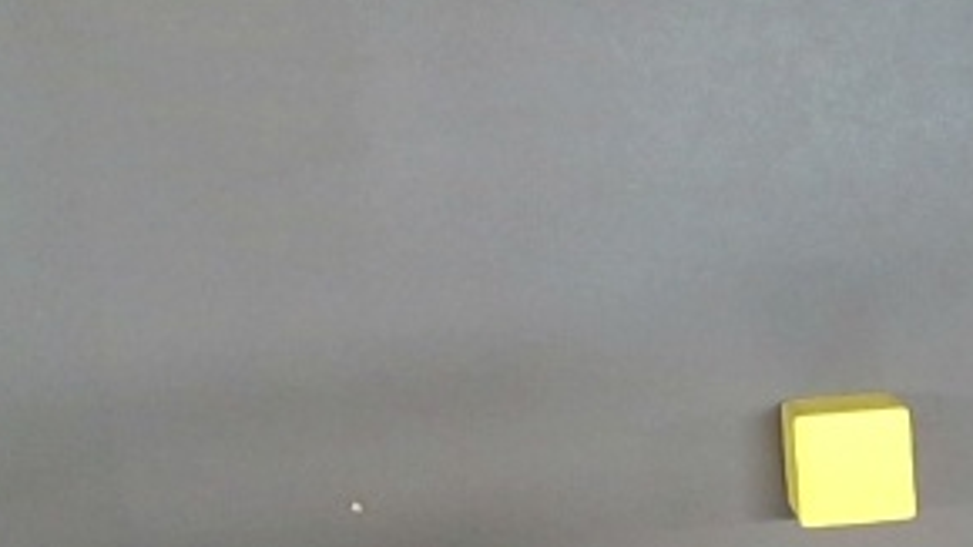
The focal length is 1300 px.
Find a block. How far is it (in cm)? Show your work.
Location: (847, 464)
Opposite edges: (845, 393), (854, 524)
Size in pixels = sqrt((854 - 845)**2 + (524 - 393)**2) = 131 px
True size ~ 5.7 cm
Depth = focal length * true size / size in pixels = 1300 * 5.7 / 131 = 56.6 cm
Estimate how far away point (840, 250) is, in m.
0.586
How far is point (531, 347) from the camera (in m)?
0.594
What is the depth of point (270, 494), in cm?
60.4
